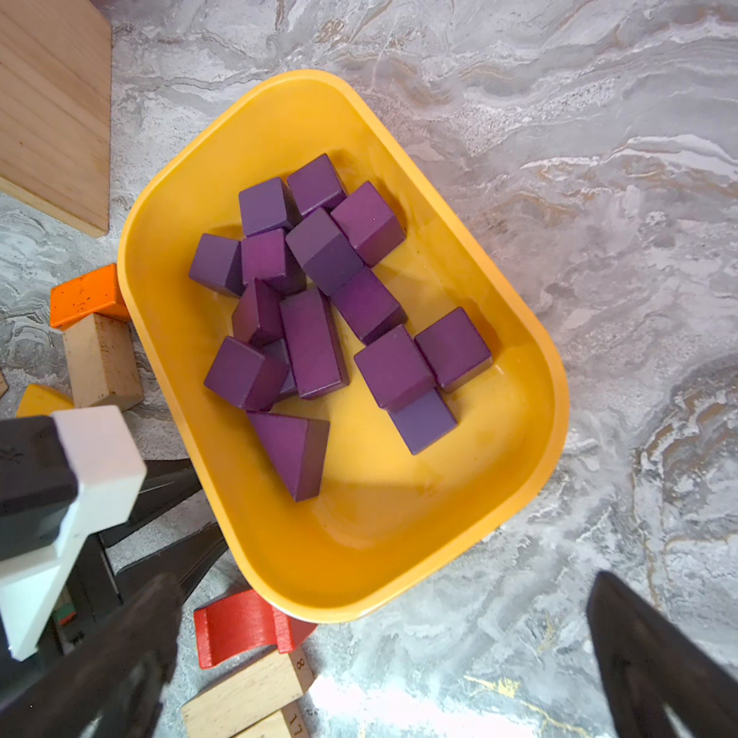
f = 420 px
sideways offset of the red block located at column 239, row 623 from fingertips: left: 78 millimetres
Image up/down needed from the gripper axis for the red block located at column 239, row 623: down
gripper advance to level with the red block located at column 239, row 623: 84 millimetres
